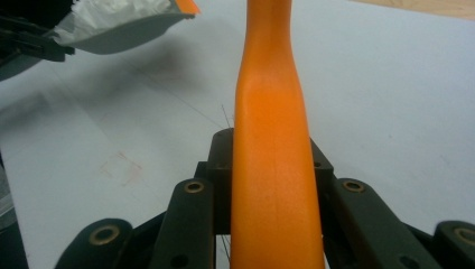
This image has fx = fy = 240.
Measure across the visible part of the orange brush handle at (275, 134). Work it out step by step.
Physical size ~ 2.4 cm
Opposite edges: (234, 134), (308, 134)
Size in pixels = 308 - 234 = 74 px
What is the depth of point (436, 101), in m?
0.227
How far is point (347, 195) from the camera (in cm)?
6.9
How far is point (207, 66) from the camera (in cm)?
33.3
